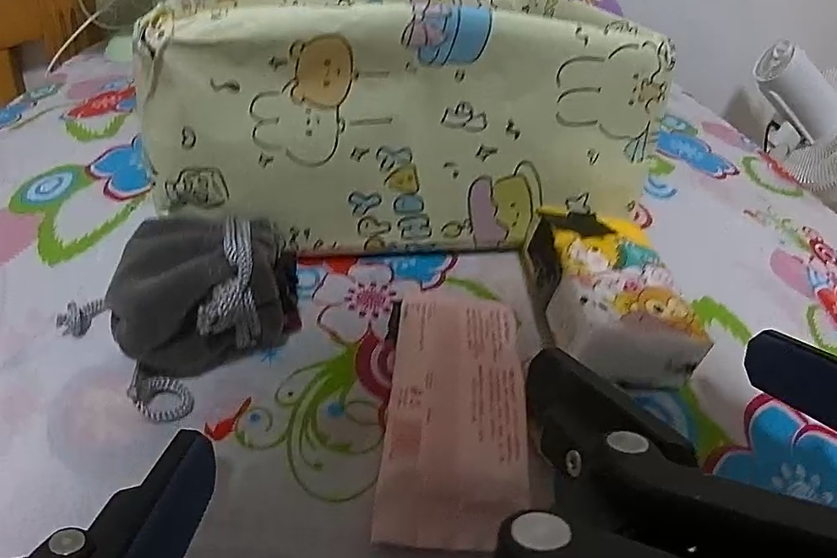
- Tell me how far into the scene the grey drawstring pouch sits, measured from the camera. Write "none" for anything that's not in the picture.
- 14.2 centimetres
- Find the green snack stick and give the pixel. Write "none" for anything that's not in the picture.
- none
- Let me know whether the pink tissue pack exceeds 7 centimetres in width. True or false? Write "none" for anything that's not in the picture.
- false
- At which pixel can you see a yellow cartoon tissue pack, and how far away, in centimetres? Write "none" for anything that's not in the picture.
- 626,309, 15.1 centimetres
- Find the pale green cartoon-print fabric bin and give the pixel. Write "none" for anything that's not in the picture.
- 402,123
